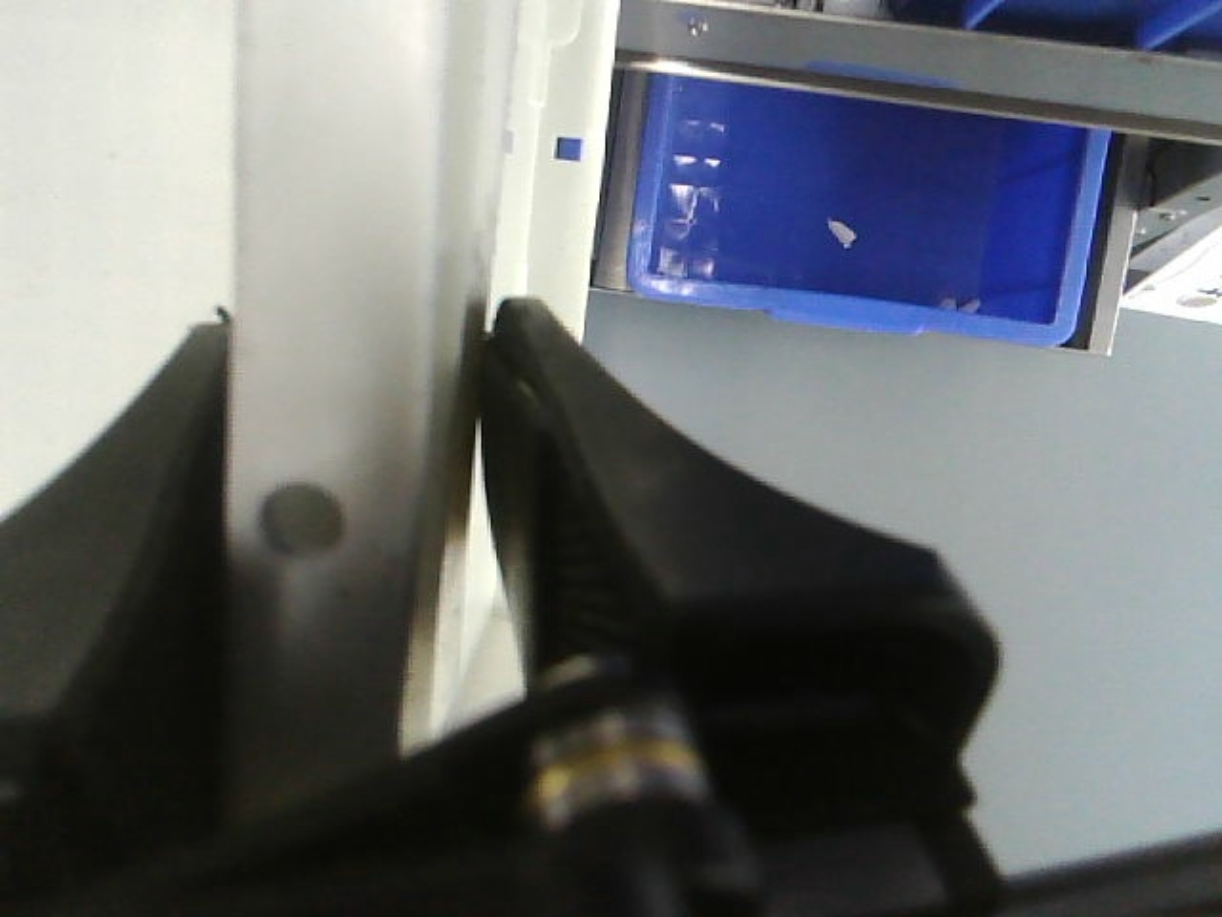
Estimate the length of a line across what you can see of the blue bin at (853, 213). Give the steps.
True span ≈ 40.9 cm
Opposite edges: (639, 185), (1089, 244)
Span in pixels = sqrt((1089 - 639)^2 + (244 - 185)^2) = 454 px
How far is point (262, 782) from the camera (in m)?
0.09
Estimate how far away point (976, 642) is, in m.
0.06
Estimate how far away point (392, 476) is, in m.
0.09
